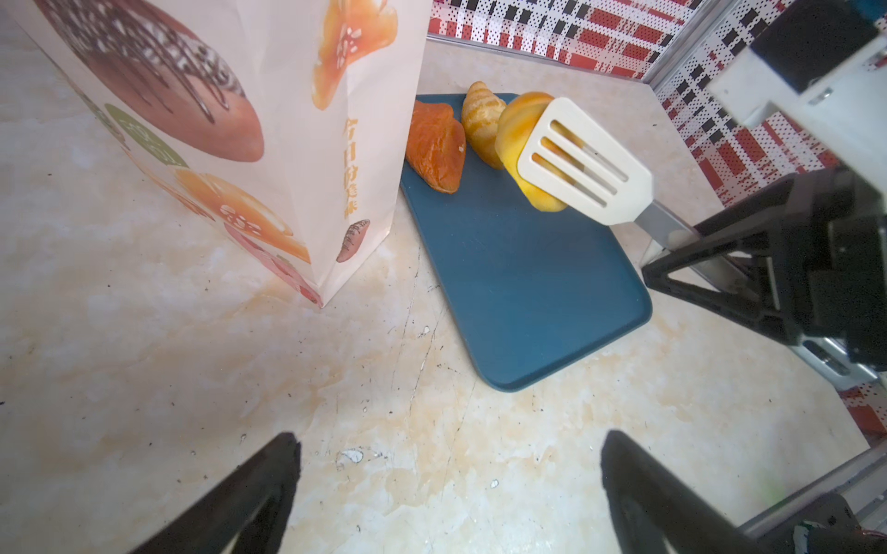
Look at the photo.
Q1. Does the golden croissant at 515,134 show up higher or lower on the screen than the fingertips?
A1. Higher

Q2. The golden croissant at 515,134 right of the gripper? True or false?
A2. True

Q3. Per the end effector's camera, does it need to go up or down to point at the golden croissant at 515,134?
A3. Up

